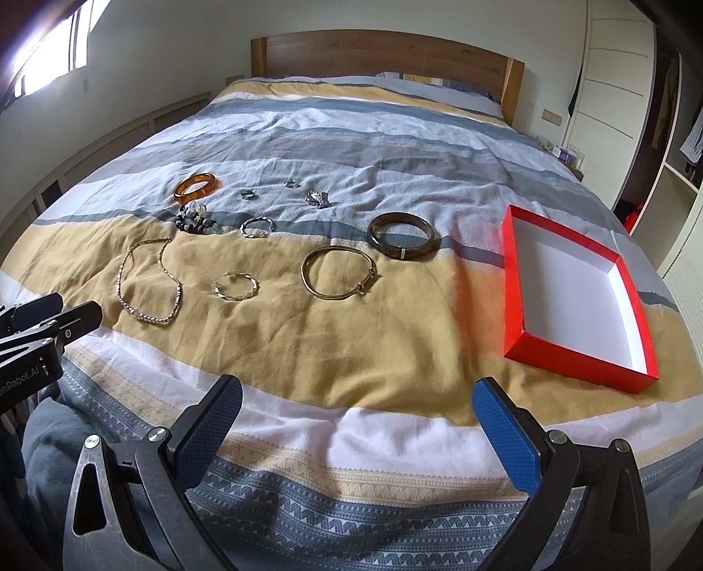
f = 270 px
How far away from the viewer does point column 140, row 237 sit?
0.261 meters

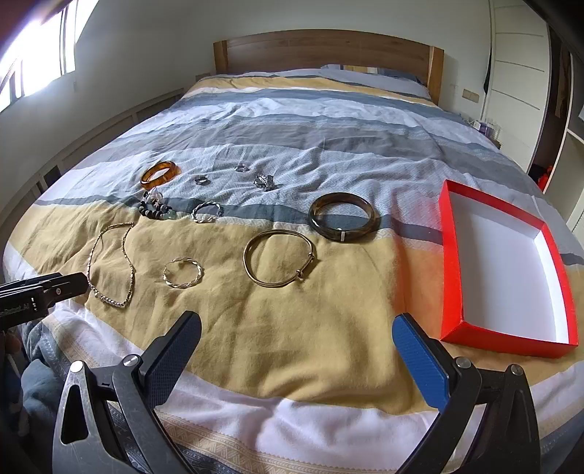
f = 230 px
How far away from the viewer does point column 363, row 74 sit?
1.099 meters

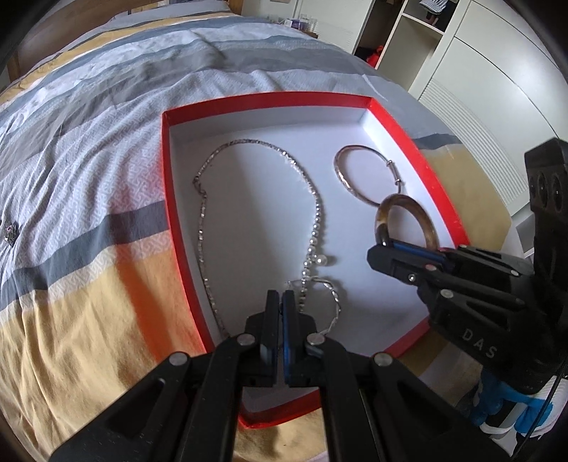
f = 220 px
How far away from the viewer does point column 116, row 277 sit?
0.100 meters

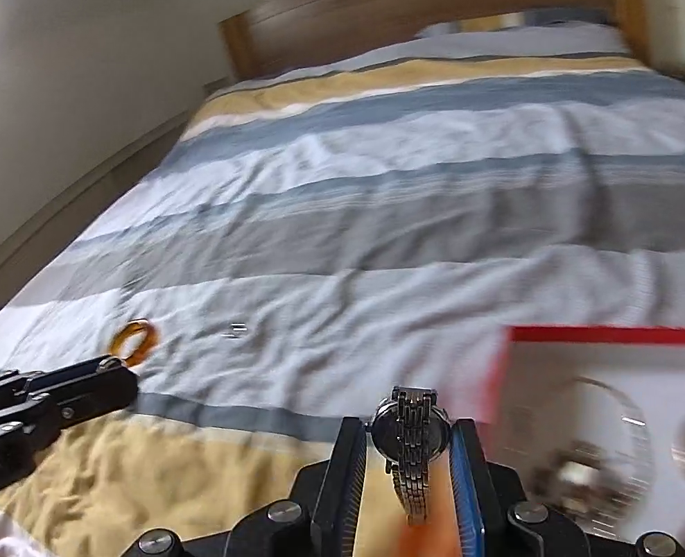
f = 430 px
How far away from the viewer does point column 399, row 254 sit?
0.453 meters

